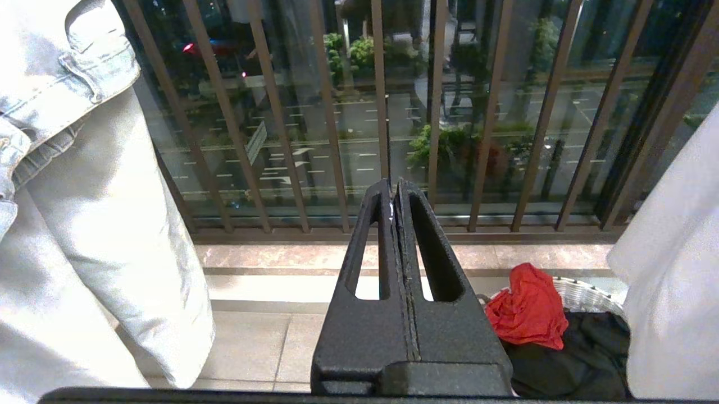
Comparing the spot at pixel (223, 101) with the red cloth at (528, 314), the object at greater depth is the spot at pixel (223, 101).
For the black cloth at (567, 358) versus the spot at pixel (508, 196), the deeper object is the spot at pixel (508, 196).
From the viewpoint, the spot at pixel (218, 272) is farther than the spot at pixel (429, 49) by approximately 33.2 cm.
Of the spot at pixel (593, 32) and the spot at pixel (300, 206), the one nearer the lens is the spot at pixel (593, 32).
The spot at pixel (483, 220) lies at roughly 105.5 cm from the camera.
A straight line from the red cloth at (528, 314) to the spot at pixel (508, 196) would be 36.5 cm long.
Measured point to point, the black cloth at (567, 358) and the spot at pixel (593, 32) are 69.3 cm apart.
